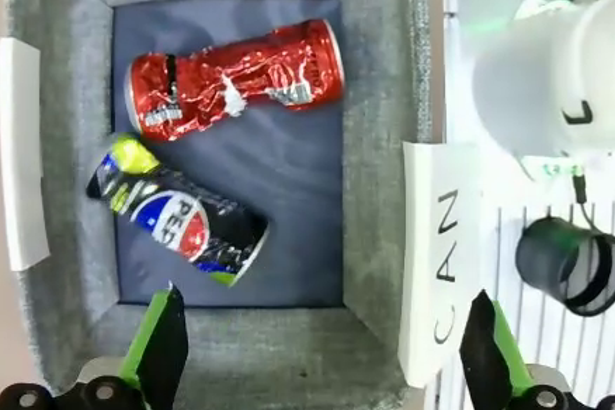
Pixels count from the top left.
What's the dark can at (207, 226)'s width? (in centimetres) 4.0 cm
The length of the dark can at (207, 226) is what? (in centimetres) 10.9 cm
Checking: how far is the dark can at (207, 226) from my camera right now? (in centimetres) 29.4 cm
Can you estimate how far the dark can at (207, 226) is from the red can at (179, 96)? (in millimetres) 78 mm
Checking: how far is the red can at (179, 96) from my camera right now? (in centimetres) 29.1 cm
